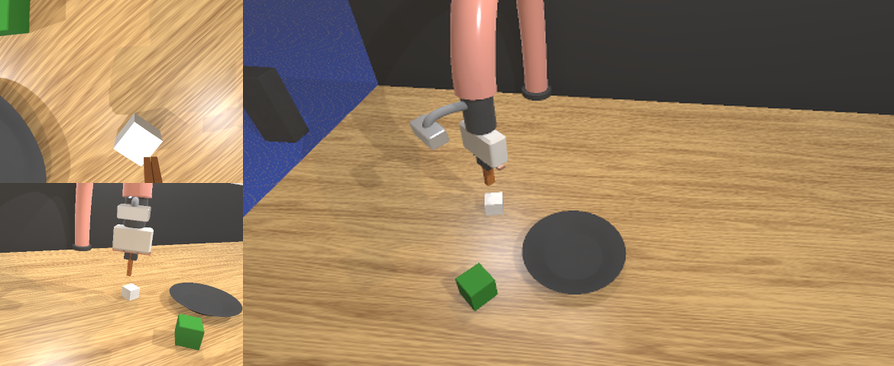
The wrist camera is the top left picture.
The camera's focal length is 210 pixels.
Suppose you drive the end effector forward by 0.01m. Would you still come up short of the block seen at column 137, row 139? Yes.
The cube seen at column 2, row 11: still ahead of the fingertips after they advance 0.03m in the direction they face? No.
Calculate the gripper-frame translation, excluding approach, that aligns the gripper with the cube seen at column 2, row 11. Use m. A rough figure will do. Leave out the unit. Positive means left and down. +0.14, -0.13
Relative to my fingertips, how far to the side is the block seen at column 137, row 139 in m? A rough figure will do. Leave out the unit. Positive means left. +0.01
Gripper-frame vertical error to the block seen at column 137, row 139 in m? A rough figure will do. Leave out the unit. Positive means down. -0.01
